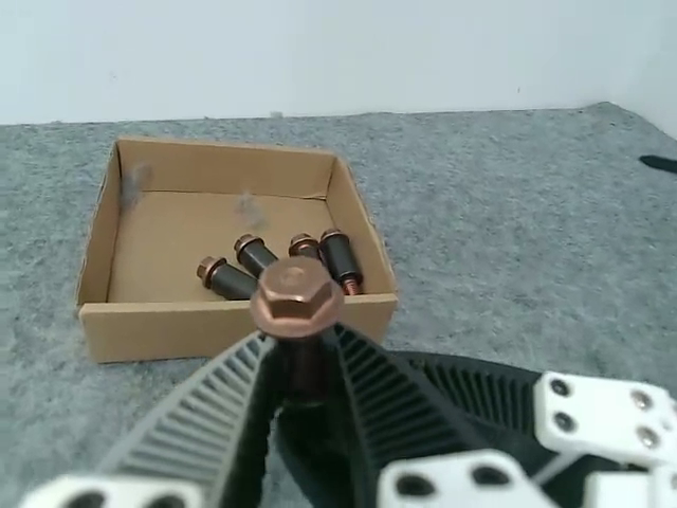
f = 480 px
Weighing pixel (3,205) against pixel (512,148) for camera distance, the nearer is pixel (3,205).
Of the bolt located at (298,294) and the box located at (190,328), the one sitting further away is the box.
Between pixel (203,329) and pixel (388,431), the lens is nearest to pixel (388,431).
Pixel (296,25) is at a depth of 18.0 inches.
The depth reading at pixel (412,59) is 20.7 inches.
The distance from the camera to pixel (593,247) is 16.0 inches.
